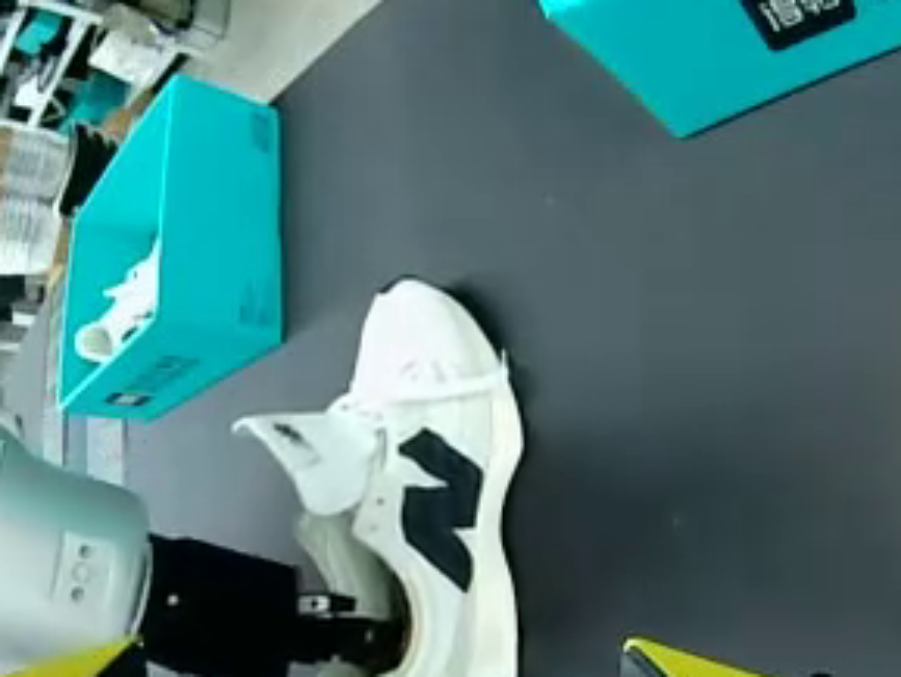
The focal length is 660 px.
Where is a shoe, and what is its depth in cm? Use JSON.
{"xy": [416, 453], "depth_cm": 39.8}
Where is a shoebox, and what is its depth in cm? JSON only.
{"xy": [188, 191], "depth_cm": 60.3}
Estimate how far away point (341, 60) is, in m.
0.62
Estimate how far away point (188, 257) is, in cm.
59.0
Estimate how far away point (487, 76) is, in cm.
46.9
